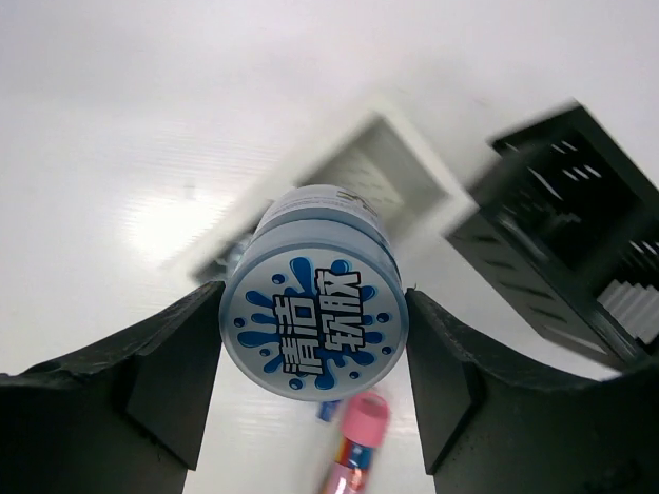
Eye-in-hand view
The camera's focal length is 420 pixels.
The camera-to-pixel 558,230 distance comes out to 14.9 inches.
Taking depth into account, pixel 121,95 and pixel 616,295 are 19.4 inches apart.
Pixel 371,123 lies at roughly 11.0 inches from the camera.
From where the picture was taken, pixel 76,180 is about 14.9 inches away.
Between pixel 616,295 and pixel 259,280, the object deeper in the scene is pixel 616,295.
